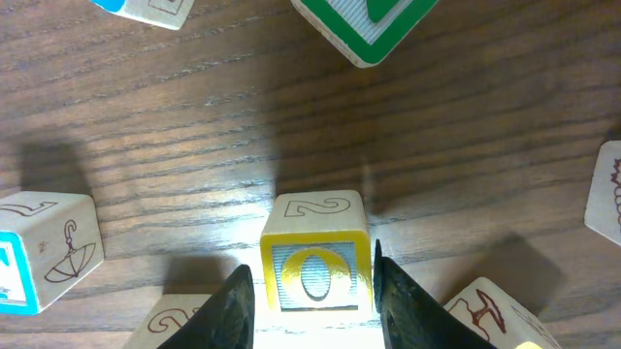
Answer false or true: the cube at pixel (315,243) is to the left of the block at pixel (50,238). false
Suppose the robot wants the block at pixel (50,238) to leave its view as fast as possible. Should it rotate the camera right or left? right
